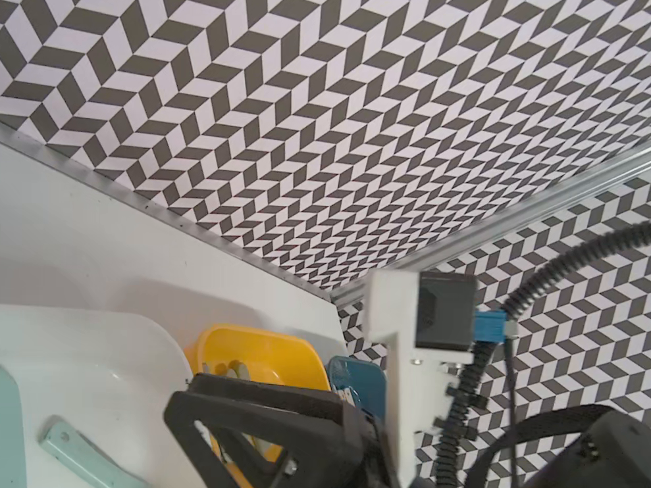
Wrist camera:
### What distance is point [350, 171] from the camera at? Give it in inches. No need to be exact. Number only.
24

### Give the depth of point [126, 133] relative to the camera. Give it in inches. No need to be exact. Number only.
17

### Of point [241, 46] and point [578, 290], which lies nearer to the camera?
point [241, 46]

